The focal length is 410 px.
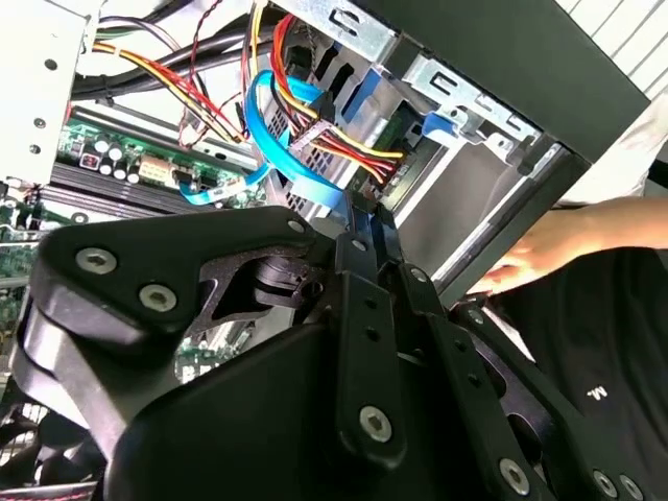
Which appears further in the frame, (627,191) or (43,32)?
(627,191)

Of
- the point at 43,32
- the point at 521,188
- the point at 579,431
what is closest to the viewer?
the point at 579,431

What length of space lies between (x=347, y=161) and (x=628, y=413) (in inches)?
28.02

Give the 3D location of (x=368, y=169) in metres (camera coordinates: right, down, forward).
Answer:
(0.017, -0.037, 0.191)

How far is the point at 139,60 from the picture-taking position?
0.214 metres

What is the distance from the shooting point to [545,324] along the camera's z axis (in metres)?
0.791

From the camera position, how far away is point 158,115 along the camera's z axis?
0.968 ft

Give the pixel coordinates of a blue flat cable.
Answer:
(287, 163)

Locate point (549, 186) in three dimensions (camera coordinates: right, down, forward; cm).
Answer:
(11.2, -3.2, 21.3)

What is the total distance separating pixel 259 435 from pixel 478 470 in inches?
1.40

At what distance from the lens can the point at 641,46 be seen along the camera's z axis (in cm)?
38.5

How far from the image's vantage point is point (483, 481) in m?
0.064

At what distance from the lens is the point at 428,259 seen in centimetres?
27.4

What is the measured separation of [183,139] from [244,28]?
11.6 cm

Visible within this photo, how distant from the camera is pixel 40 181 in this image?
14.6 centimetres

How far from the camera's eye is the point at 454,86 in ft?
0.531

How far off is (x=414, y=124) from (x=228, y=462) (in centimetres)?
16.8
